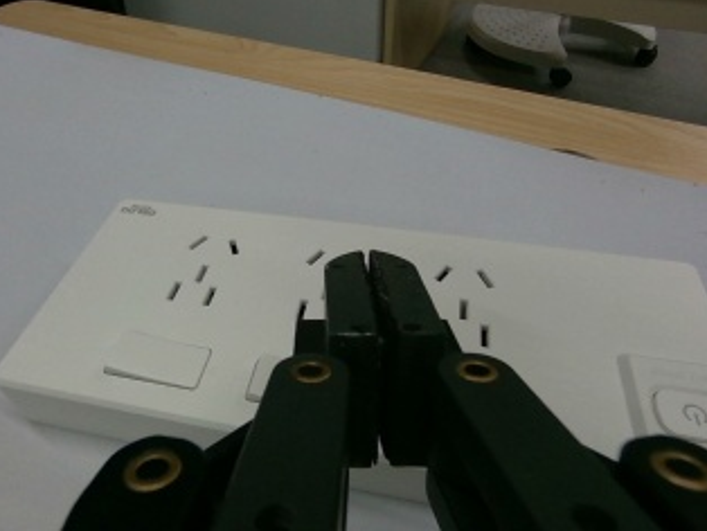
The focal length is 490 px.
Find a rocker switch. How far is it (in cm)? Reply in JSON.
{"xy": [154, 363], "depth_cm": 14.3}
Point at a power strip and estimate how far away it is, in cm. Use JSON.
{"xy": [174, 313], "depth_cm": 15.6}
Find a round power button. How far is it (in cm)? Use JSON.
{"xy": [687, 410], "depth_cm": 12.5}
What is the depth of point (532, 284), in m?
0.158
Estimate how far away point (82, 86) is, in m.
0.319
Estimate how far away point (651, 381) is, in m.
0.131
